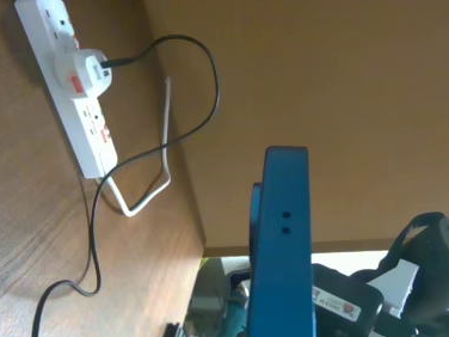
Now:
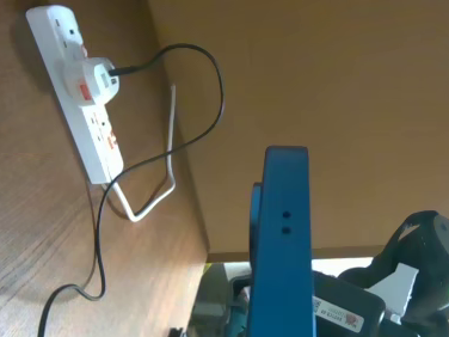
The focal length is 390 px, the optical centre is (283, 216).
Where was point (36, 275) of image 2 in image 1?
[28, 271]
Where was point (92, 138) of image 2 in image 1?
[85, 131]
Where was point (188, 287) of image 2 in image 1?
[184, 281]
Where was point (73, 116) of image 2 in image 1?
[65, 109]
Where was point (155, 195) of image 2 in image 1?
[151, 189]
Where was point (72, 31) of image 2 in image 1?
[62, 22]
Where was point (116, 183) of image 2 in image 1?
[110, 177]
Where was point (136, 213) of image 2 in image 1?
[131, 207]
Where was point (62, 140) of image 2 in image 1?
[54, 133]
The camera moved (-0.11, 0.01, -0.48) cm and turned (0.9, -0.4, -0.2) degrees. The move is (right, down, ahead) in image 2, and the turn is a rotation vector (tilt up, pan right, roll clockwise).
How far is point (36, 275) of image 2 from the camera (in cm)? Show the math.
Same point in image 1: (28, 271)
Lens distortion: small
Corrected for the turn = (28, 271) rotated by (-0.9, 0.4, 0.2) degrees = (31, 276)
Shift in x = 31 - 36 = -5 px, too small to triangulate
Depth by eye: about 38.7 cm
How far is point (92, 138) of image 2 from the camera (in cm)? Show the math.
Same point in image 1: (85, 131)
Lens distortion: small
Corrected for the turn = (85, 131) rotated by (-0.9, 0.4, 0.2) degrees = (89, 137)
Shift in x = 89 - 92 = -3 px, too small to triangulate
Depth by eye: about 47.1 cm
